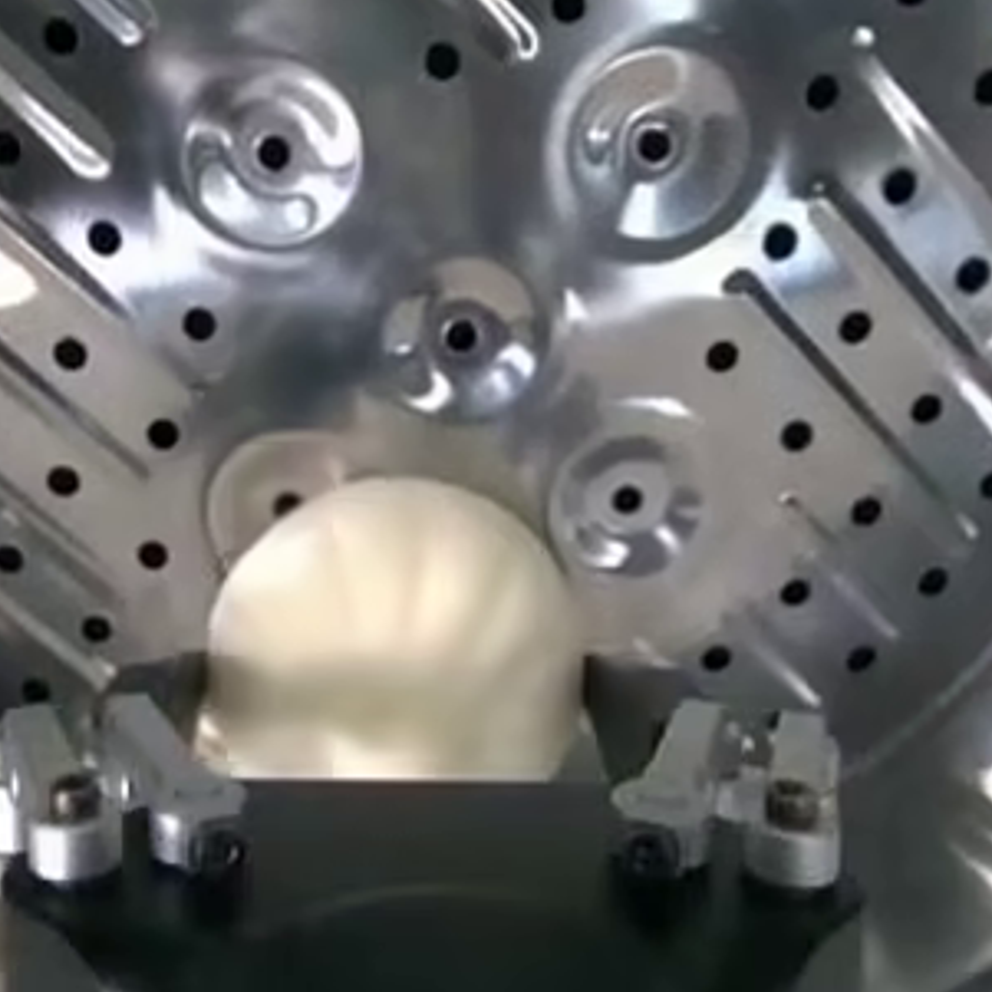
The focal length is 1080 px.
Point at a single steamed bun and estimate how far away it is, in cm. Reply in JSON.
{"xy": [383, 631], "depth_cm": 22.8}
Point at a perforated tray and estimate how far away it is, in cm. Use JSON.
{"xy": [271, 159], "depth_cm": 21.2}
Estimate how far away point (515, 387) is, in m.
0.22
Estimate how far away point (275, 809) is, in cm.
15.6
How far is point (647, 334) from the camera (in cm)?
21.8
